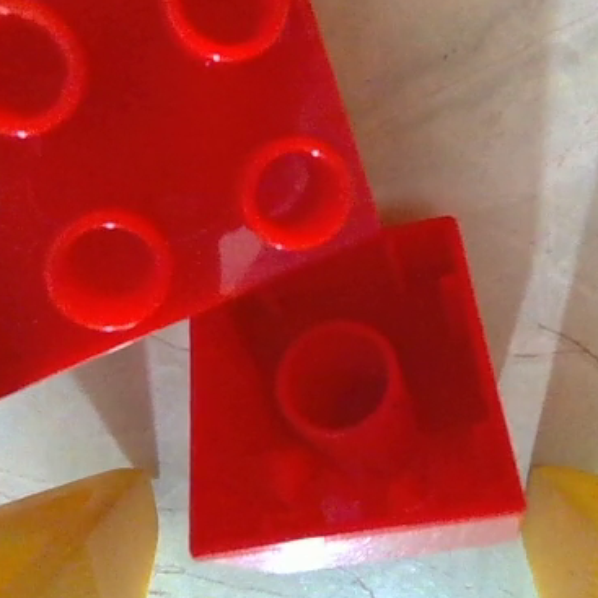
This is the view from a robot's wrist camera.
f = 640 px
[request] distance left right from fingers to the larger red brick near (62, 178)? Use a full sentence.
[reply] Seen from the wrist camera, the larger red brick near (62, 178) is offset from the fingertips by 2.2 cm left.
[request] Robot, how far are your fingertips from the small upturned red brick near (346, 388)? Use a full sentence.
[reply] The Euclidean distance from the gripper fingertips to the small upturned red brick near (346, 388) is 3.5 cm.
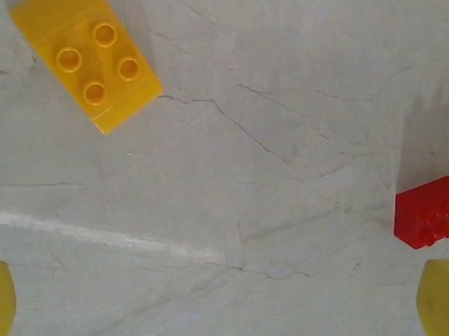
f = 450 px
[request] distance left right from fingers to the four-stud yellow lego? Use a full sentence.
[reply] Seen from the wrist camera, the four-stud yellow lego is offset from the fingertips by 4.8 cm left.
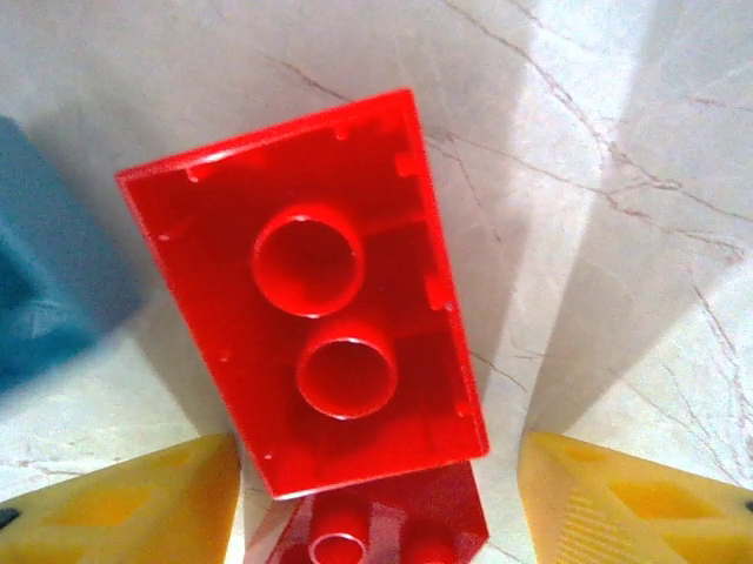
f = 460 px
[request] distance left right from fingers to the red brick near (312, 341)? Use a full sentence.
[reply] Seen from the wrist camera, the red brick near (312, 341) is offset from the fingertips by 0.9 cm left.
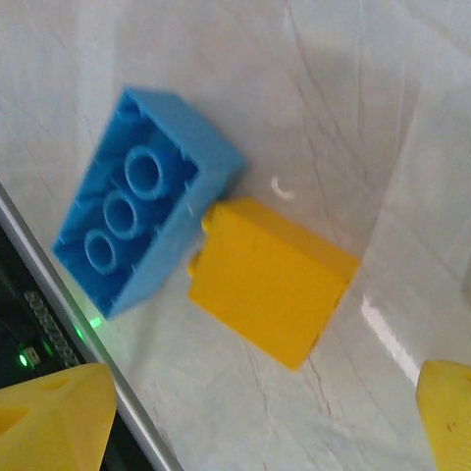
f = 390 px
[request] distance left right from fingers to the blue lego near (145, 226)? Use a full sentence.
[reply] Seen from the wrist camera, the blue lego near (145, 226) is offset from the fingertips by 3.4 cm left.
